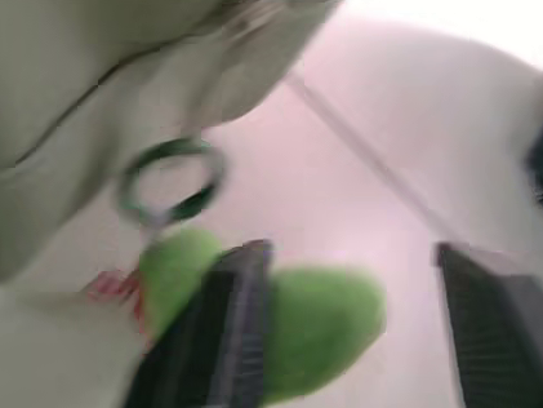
Tell me the distance from the camera to the surface at x=448, y=56. Measure in inches.
10.4
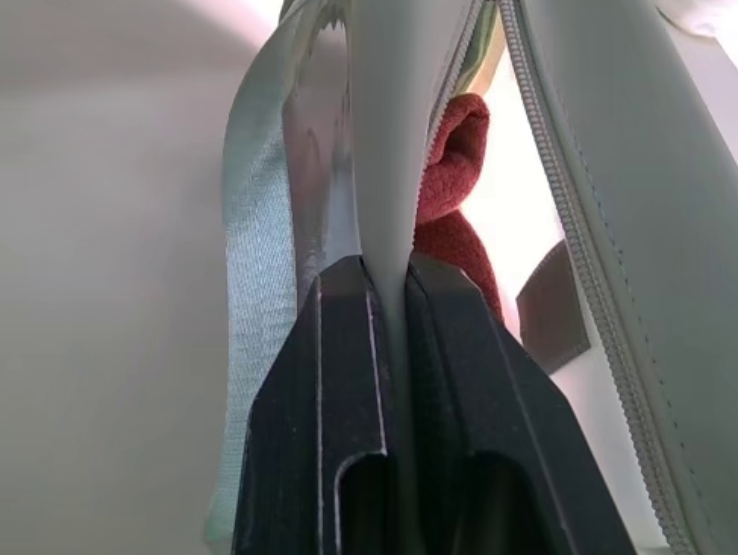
Tell me the distance from the camera to the surface at x=626, y=384. Measure in inches.
3.8
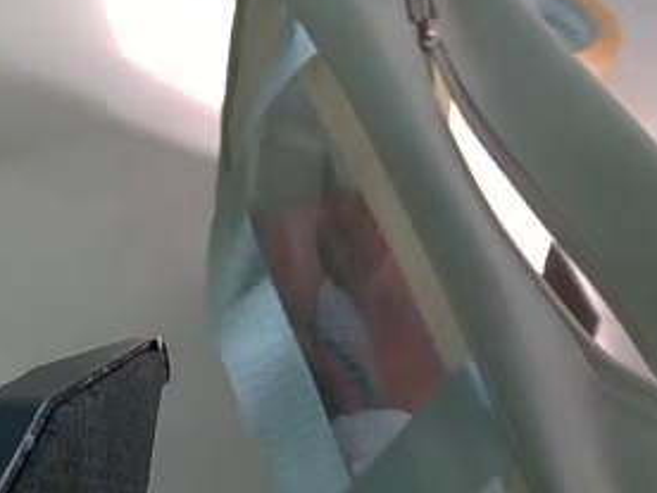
Tell me the distance from the camera to the surface at x=46, y=398. Measure in inches.
3.0
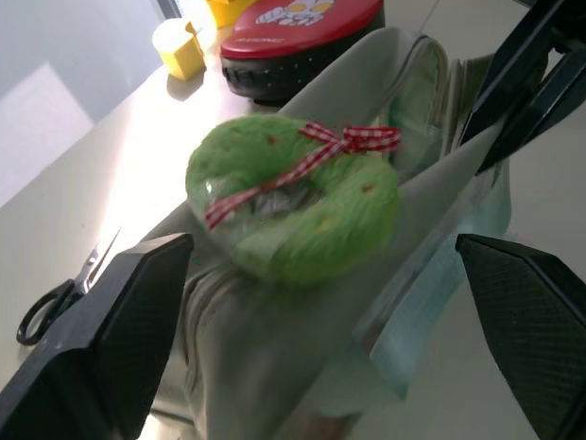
Tell me the distance from the camera to the surface at x=325, y=247. Measure in inches.
3.9
